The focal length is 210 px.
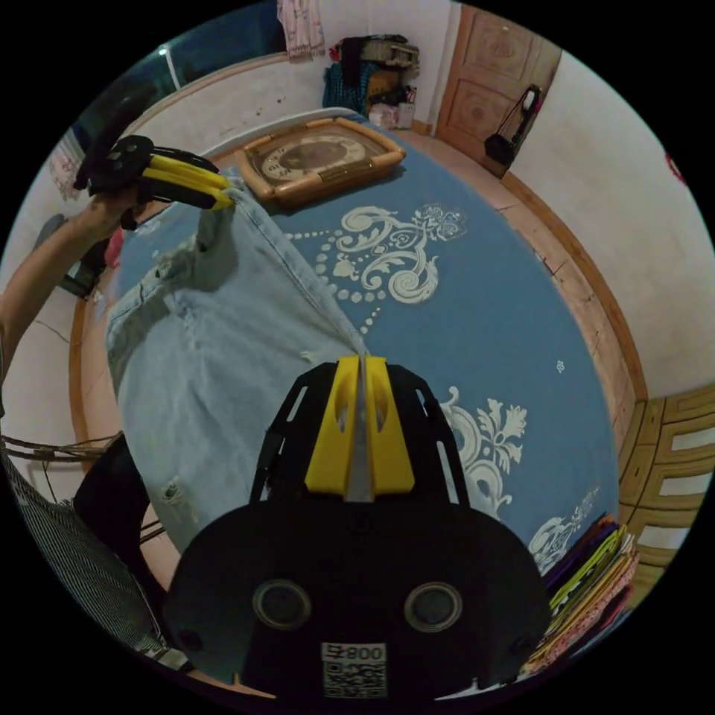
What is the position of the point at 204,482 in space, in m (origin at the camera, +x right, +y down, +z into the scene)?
(-0.271, 0.202, 0.273)

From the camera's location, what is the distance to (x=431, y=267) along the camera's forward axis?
0.384m

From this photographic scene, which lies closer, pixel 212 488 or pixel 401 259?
pixel 212 488

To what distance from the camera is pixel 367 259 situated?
0.384 metres

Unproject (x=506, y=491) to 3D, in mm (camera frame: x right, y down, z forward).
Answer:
(290, 246, 306)

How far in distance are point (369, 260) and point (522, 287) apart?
14.45 inches

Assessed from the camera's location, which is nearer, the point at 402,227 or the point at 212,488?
the point at 212,488

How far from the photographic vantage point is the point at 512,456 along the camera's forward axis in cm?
31.9

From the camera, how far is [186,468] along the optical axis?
275 mm

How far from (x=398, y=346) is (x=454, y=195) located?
19.38 inches

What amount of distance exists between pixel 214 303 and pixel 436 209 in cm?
55.2

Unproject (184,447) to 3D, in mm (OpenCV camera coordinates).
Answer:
(-316, 146, 282)

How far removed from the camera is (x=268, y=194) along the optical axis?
340 millimetres

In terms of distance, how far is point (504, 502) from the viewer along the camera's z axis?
0.302 metres

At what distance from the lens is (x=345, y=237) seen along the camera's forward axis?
15.49 inches

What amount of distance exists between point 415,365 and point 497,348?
17.8 cm

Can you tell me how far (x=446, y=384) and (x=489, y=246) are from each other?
0.367 meters

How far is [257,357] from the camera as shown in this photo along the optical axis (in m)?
0.341

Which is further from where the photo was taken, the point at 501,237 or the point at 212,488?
the point at 501,237

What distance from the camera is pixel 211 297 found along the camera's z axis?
0.348 meters

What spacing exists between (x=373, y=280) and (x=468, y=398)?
0.278 m
